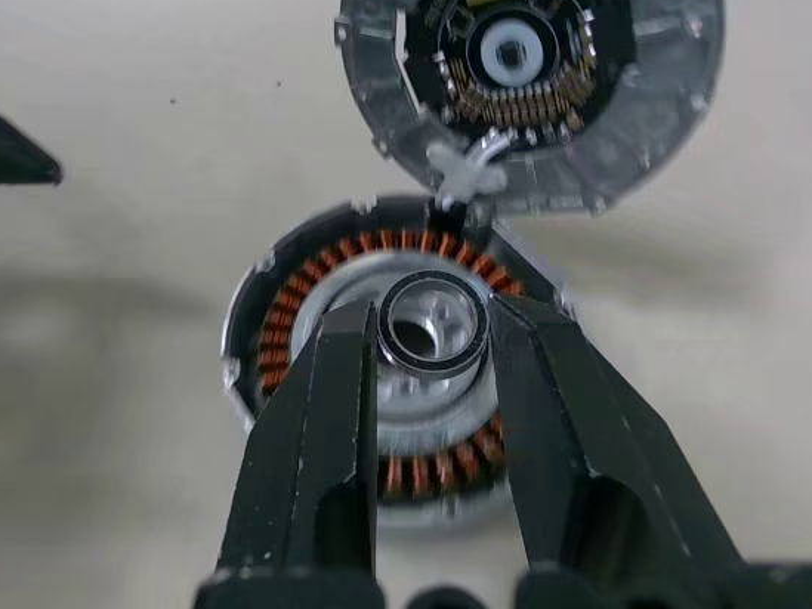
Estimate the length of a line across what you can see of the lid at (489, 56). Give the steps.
Real size ≈ 8.2 cm
Endpoints: (343, 56), (719, 56)
Apparent size = 719 − 343 = 376 px
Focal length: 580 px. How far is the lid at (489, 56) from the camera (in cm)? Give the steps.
Depth = focal length × real size / apparent size = 580 × 8.2 / 376 = 12.6 cm
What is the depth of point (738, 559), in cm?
5.4
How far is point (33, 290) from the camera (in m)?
0.186
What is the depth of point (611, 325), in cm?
16.9
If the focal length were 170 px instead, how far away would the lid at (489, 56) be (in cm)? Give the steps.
Depth = focal length × real size / apparent size = 170 × 8.2 / 376 = 3.7 cm
